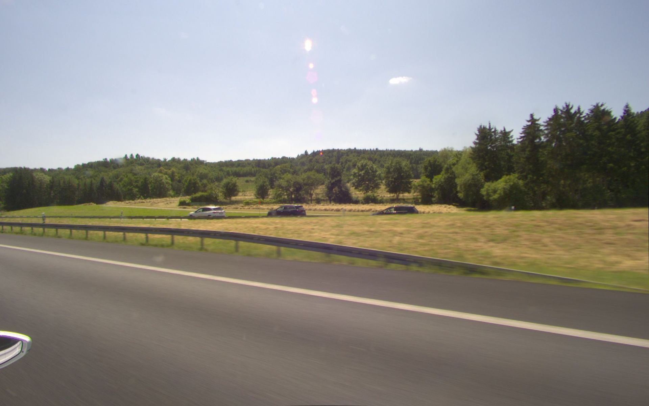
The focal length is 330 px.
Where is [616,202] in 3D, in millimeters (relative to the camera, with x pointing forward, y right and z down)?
(53614, 47060, -1083)

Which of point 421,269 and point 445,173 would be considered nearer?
point 421,269

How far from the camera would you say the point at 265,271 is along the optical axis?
8.25 metres

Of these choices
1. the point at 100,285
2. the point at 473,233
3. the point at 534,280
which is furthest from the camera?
the point at 473,233

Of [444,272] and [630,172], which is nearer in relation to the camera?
[444,272]

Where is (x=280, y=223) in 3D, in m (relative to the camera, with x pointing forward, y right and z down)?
(18.71, -2.54, 0.76)

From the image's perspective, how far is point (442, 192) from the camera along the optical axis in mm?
79468

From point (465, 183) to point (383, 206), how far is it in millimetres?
16416

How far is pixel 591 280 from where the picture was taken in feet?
23.2

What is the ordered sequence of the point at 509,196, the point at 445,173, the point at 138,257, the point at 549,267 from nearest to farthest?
the point at 549,267 → the point at 138,257 → the point at 509,196 → the point at 445,173

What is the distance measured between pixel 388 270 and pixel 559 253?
6051 mm

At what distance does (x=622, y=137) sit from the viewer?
5576 cm

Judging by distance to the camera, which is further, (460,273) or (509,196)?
(509,196)

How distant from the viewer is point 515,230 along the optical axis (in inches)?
486

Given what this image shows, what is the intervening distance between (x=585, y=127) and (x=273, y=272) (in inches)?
2527

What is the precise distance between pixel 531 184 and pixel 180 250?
54.5 m

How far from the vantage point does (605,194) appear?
5158cm

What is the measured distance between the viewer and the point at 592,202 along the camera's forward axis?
5318 cm

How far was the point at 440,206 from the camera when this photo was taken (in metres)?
73.4

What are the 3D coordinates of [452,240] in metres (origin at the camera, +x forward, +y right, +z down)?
(12.55, 4.82, 1.14)

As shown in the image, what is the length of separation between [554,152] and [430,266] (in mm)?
55599

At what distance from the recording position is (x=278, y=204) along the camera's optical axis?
77.1 m

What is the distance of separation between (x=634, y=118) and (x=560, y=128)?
41.2ft
